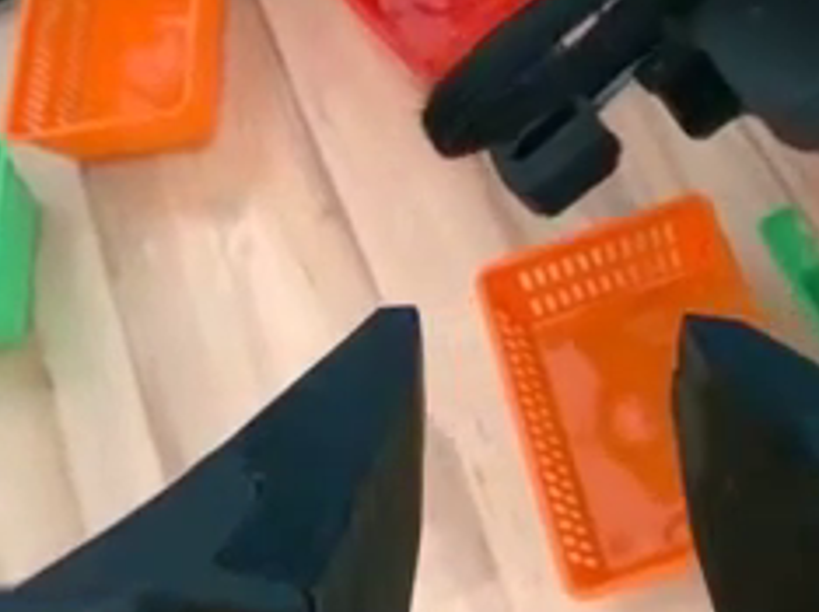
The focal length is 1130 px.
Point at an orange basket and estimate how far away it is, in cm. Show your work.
Pixel: (589, 299)
Edge pixels: (594, 229), (689, 544)
Apparent size = sqrt((689 - 594)^2 + (544 - 229)^2) = 329 px
Real size ≈ 14.8 cm
Distance from the camera = focal length * real size / apparent size = 1130 * 14.8 / 329 = 50.8 cm
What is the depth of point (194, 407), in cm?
59.0
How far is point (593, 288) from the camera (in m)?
0.552
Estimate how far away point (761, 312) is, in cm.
54.3
